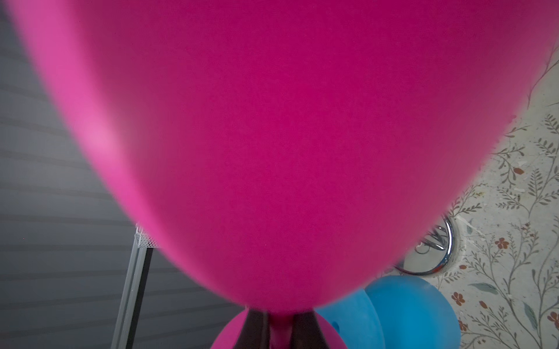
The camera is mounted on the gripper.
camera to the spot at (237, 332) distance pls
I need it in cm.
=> About 9.6 centimetres from the camera.
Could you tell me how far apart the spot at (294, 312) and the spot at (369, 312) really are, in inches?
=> I'd say 3.5 inches.
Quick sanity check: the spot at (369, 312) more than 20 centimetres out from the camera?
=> no
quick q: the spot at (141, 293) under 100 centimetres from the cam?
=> yes
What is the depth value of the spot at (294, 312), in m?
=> 0.069 metres from the camera.
